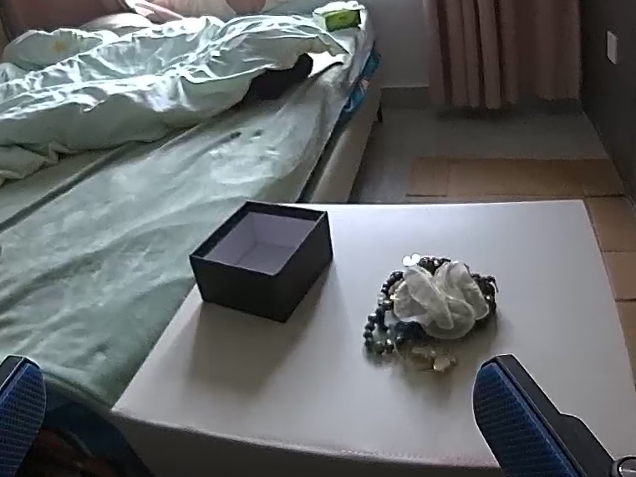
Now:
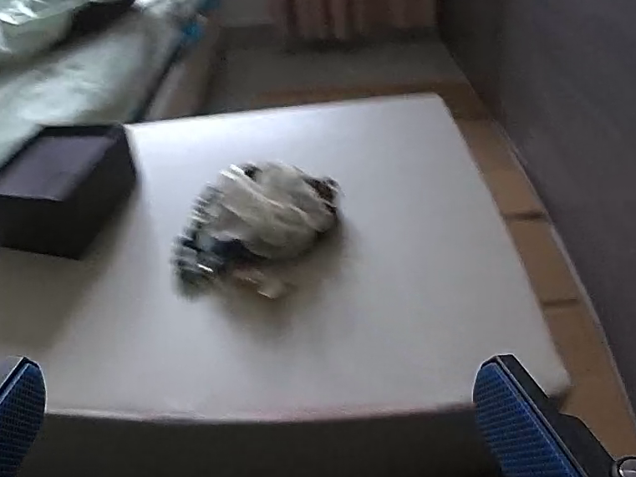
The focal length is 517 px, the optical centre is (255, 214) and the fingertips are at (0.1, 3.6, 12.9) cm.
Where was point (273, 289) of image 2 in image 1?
[442, 365]
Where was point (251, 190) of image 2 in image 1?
[430, 283]
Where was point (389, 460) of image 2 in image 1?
out of view
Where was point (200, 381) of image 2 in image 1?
[383, 430]
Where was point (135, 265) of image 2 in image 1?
[330, 332]
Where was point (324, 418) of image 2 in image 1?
[474, 465]
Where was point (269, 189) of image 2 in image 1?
[444, 283]
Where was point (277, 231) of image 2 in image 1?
[448, 319]
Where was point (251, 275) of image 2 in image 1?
[427, 352]
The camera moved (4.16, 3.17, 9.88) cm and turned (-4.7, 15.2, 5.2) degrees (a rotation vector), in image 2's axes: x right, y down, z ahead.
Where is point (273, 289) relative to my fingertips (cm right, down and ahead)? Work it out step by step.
In image 1: (442, 365)
Lens distortion: too large to triangulate
Estimated depth ~ 33.5 cm
Right of the camera = (x - centre x) * depth / focal length = (273 - 255) * 33.5 / 517 = 1.2 cm
Down from the camera = (y - centre y) * depth / focal length = (289 - 214) * 33.5 / 517 = 4.9 cm
Offset = (right, down, depth) - fingertips = (1.2, 4.9, 33.5) - (0.1, 3.6, 12.9) = (1.1, 1.3, 20.6) cm
Would the fingertips close on that exact spot? no
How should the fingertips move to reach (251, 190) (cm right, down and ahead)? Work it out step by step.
In image 1: (430, 283)
Lens distortion: too large to triangulate
Estimated depth ~ 36.2 cm
Right of the camera = (x - centre x) * depth / focal length = (251 - 255) * 36.2 / 517 = -0.3 cm
Down from the camera = (y - centre y) * depth / focal length = (190 - 214) * 36.2 / 517 = -1.7 cm
Offset = (right, down, depth) - fingertips = (-0.3, -1.7, 36.2) - (0.1, 3.6, 12.9) = (-0.4, -5.3, 23.3) cm
Would the fingertips close on that exact spot? no
